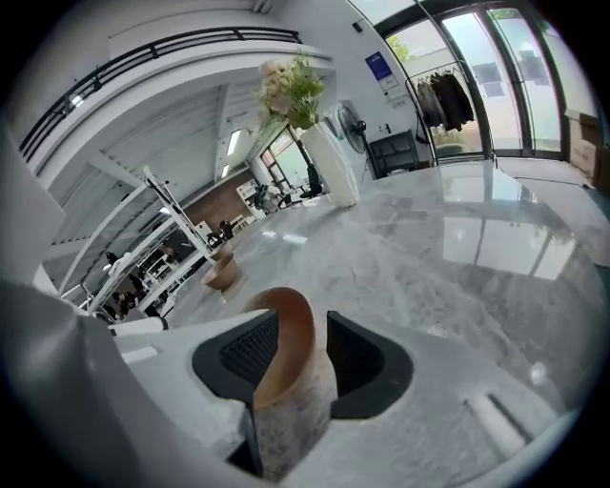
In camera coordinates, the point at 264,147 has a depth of 5.010 meters.
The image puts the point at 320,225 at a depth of 0.358 meters.
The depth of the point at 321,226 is 0.350 meters.
